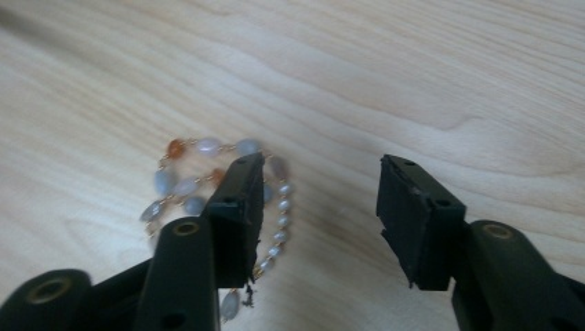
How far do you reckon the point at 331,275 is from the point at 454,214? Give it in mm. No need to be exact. From the point at 331,275 to the point at 454,214 it is 75 millimetres.
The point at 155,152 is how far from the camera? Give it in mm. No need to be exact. The camera sees the point at 155,152 at a depth of 148 millimetres.
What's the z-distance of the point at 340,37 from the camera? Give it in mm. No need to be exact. The camera sees the point at 340,37 at a depth of 156 millimetres.
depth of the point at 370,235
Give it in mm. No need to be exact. The point at 370,235 sits 136 millimetres from the camera.
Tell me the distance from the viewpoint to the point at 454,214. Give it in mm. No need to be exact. From where the picture was taken, the point at 454,214 is about 71 millimetres away.
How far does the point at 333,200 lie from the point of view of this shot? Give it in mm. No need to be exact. The distance between the lens and the point at 333,200 is 139 millimetres.
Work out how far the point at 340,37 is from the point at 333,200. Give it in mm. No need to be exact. As the crow flies, the point at 340,37 to the point at 333,200 is 84 millimetres.
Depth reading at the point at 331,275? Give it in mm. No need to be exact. The point at 331,275 lies at roughly 133 millimetres from the camera.
